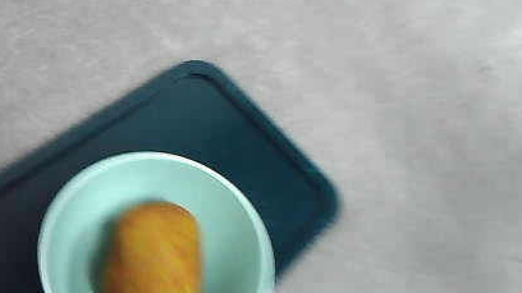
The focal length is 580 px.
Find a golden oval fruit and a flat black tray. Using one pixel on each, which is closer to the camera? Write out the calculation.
Golden oval fruit: at (154, 261), depth ≈ 32.0 cm
Flat black tray: at (225, 118), depth ≈ 43.5 cm
Compare the depths: 32.0 < 43.5
Closer: golden oval fruit
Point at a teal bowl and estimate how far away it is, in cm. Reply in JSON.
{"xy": [227, 230], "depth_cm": 35.3}
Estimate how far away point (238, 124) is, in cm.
43.7
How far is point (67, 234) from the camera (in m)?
0.323
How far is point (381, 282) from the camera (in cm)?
42.0
